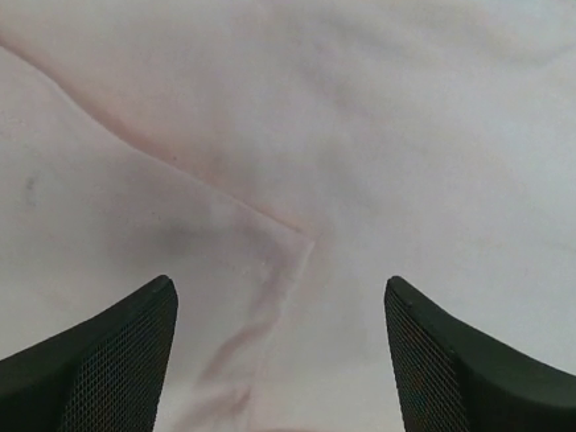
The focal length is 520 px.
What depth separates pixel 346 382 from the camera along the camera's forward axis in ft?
0.731

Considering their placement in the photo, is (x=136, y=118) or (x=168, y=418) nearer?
(x=136, y=118)

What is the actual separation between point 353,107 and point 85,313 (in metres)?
0.126

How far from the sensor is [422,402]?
104mm

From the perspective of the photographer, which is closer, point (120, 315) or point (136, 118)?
point (120, 315)

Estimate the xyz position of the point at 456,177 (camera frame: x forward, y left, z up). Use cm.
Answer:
(21.4, -7.0, 1.6)

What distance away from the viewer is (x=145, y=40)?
0.572 feet

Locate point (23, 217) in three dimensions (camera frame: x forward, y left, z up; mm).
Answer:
(178, 91, 0)

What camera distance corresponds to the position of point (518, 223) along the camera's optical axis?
0.227 meters

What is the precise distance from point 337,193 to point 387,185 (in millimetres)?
21

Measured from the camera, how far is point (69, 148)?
0.579ft

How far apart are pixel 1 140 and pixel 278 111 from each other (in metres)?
0.093

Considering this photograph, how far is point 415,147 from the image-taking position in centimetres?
20.6

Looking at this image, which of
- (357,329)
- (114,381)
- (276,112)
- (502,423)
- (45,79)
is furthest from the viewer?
(357,329)

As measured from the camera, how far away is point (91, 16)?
0.169 meters

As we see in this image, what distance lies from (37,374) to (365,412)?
17.7 centimetres

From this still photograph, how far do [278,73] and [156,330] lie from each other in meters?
0.103

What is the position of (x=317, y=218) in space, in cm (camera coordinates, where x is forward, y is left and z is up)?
(20.3, -1.2, -0.1)

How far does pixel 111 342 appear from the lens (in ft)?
0.327

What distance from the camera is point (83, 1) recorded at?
167mm

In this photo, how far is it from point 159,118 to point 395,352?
0.111 meters

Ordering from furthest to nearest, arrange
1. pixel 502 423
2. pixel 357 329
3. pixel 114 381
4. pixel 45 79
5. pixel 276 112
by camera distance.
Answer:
pixel 357 329 > pixel 276 112 > pixel 45 79 > pixel 114 381 > pixel 502 423

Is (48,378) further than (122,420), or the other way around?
(122,420)
